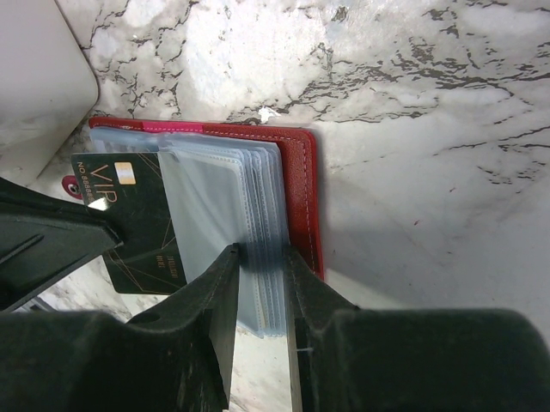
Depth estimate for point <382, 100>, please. about 0.104 m
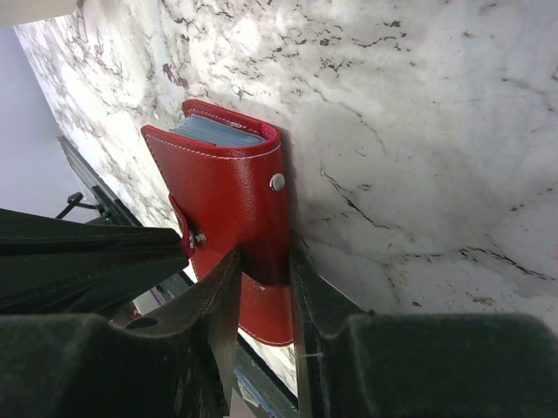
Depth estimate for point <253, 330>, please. about 0.169 m
